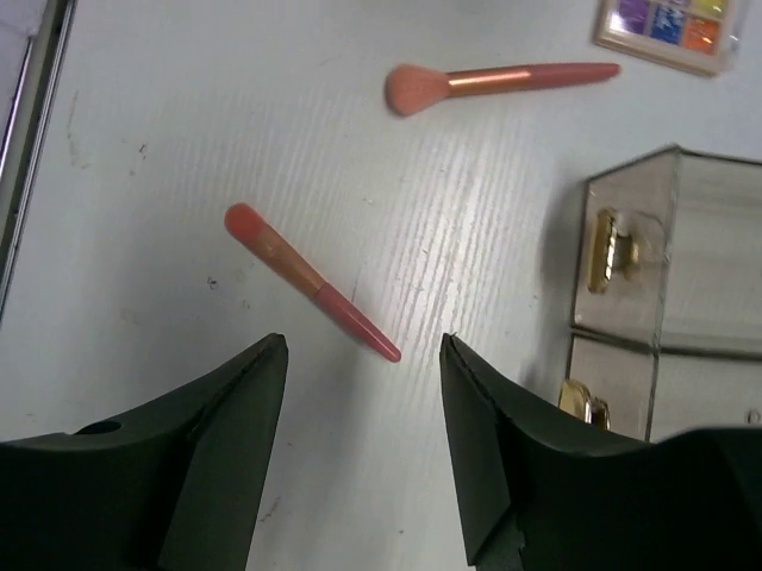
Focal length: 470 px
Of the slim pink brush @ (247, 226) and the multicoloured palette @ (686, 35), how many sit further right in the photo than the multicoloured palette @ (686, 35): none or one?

none

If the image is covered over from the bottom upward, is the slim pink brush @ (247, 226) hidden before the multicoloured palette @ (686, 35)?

yes

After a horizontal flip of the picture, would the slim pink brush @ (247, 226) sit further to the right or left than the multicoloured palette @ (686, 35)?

right

